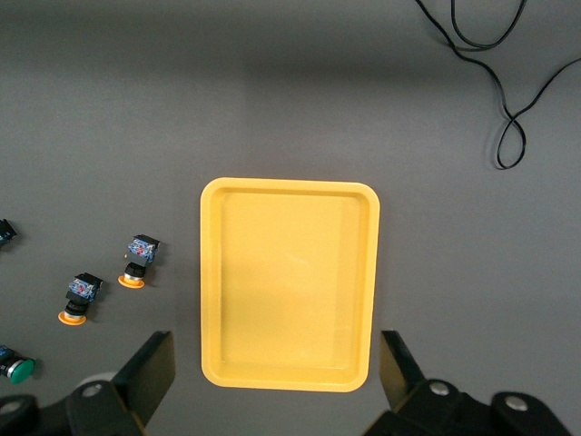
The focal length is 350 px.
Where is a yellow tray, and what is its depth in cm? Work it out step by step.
Pixel: (290, 282)
Opposite edges: (282, 389), (291, 180)
Size in the image = √((291 − 282)² + (389 − 180)²) = 209 px
True size ≈ 33.4 cm
Depth = focal length × true size ÷ size in the image = 350 × 33.4 ÷ 209 = 55.9 cm
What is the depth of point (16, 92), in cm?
53.9
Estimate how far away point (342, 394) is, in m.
0.590
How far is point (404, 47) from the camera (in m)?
0.515
